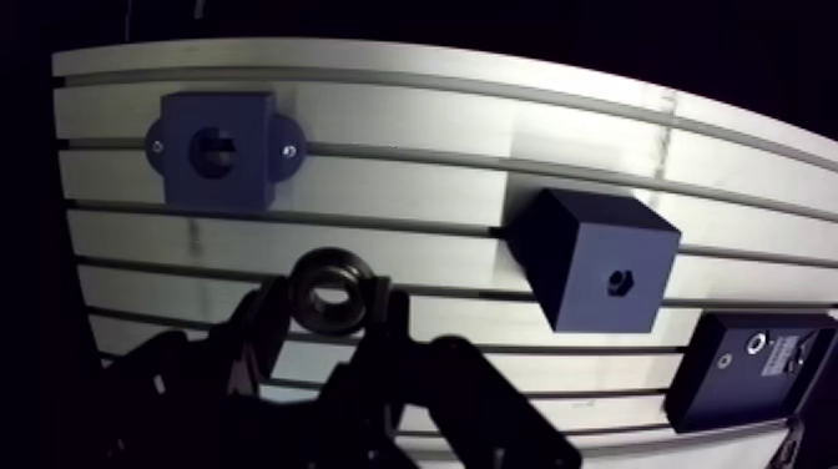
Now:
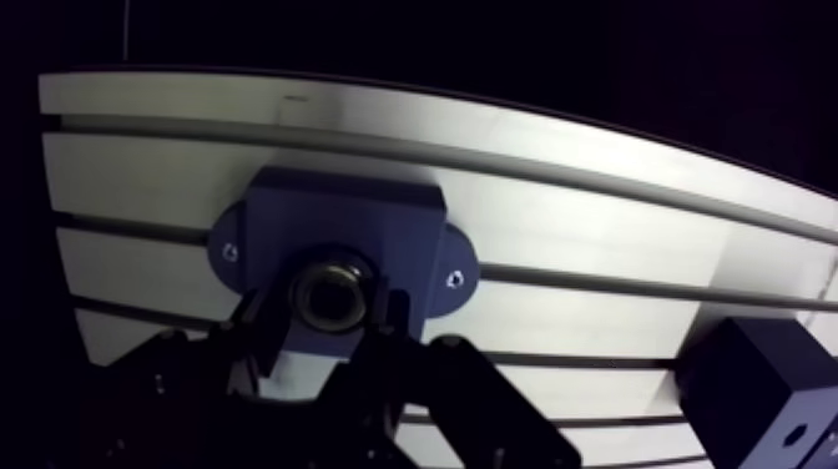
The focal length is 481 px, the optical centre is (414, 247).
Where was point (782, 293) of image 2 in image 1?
[605, 168]
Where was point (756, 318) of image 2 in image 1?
[580, 191]
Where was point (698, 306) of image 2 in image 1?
[507, 175]
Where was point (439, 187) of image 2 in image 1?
[273, 91]
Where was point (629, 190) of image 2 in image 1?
[414, 83]
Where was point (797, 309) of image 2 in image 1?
[633, 188]
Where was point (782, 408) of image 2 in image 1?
[576, 241]
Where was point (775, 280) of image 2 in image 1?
[589, 154]
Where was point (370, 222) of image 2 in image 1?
[226, 110]
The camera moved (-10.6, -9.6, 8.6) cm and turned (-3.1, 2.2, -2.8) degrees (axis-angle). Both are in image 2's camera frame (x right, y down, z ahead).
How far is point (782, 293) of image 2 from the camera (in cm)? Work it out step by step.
In image 1: (605, 168)
Lens distortion: too large to triangulate
Depth by eye: about 23.5 cm
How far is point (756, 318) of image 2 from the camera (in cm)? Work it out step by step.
In image 1: (580, 191)
Lens distortion: too large to triangulate
Depth by eye: about 24.0 cm
